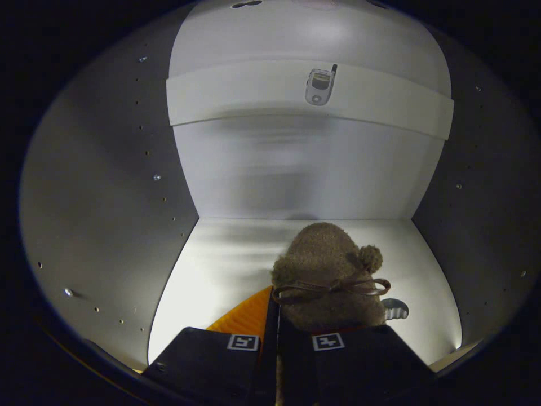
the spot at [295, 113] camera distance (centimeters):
16.3
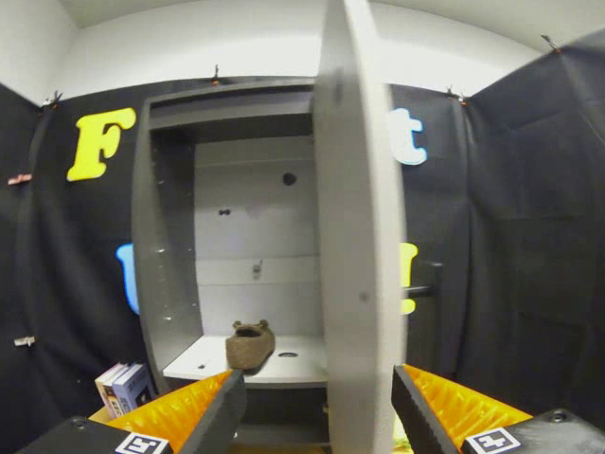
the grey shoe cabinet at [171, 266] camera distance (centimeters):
64.6
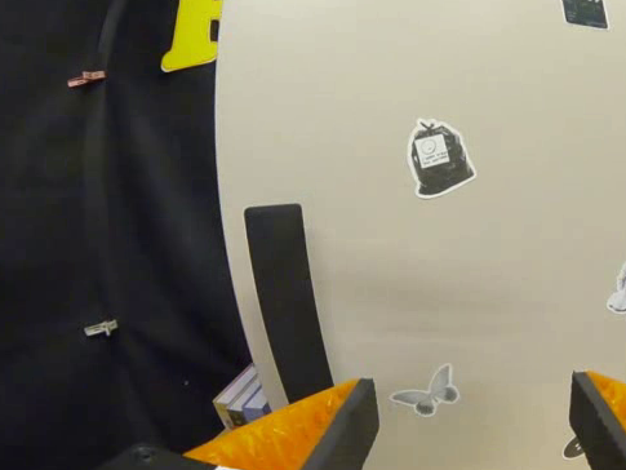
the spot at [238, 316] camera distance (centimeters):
92.6
